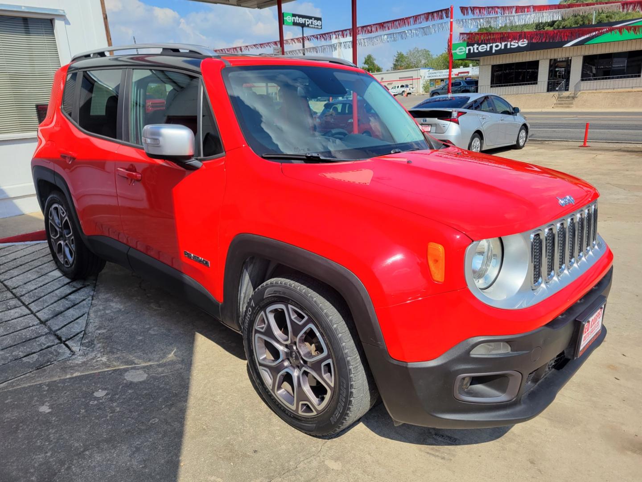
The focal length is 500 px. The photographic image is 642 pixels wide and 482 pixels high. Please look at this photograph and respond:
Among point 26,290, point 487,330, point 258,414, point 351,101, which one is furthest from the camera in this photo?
point 26,290

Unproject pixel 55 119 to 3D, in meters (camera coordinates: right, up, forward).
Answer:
(-2.31, 1.06, 4.34)

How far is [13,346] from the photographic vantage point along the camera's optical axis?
3553mm

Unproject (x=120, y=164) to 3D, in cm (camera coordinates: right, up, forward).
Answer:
(-140, 53, 347)

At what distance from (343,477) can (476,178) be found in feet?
5.17

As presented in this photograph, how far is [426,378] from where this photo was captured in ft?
6.71

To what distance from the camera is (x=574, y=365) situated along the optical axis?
240 centimetres

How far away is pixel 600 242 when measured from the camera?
2.89m

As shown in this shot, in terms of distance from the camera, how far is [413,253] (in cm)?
200

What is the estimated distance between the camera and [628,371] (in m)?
3.13

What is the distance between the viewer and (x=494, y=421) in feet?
6.91

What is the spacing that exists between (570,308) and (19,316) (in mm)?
3971

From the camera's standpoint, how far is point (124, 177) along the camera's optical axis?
3445 mm

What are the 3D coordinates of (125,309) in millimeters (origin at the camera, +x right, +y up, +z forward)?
(-1620, -571, 4117)

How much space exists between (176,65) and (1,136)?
17.4 ft

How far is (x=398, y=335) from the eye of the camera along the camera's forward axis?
204 cm

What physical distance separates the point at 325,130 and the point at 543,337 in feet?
5.49

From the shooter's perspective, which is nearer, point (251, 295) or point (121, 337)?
point (251, 295)

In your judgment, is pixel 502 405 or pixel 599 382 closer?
pixel 502 405

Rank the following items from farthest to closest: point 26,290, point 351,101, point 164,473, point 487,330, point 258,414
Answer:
point 26,290 > point 351,101 > point 258,414 > point 164,473 > point 487,330

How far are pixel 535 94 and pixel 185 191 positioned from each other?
42.3 m

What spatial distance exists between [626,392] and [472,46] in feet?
147

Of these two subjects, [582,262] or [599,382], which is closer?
[582,262]
